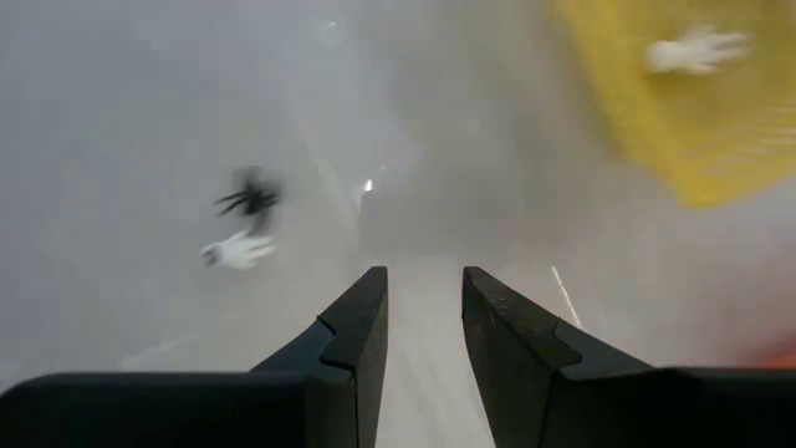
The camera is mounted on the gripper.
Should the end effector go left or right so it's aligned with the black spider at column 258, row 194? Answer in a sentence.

To line up with the black spider at column 258, row 194, the gripper must shift left.

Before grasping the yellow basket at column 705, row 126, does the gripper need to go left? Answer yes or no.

No.

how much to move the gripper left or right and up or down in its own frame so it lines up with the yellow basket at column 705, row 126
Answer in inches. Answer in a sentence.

To center the yellow basket at column 705, row 126 on the tool axis, the gripper moves 4.8 in right and 1.4 in up.

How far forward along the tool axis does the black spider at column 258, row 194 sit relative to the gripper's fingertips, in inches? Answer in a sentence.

The forward distance from the fingertips along the approach axis to the black spider at column 258, row 194 is 4.0 in.

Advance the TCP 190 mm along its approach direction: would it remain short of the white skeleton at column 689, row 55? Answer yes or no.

No.

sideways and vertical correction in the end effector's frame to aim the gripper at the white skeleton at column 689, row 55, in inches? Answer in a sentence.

In gripper coordinates, pointing the fingers straight at the white skeleton at column 689, row 55 calls for a shift of 4.3 in right and 2.4 in up.

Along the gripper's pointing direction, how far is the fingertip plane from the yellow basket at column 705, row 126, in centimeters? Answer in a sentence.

Counting only the direction the gripper points, the yellow basket at column 705, row 126 is ahead of the jaw tips by 7.8 cm.

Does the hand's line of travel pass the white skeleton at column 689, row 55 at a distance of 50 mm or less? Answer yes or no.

No.

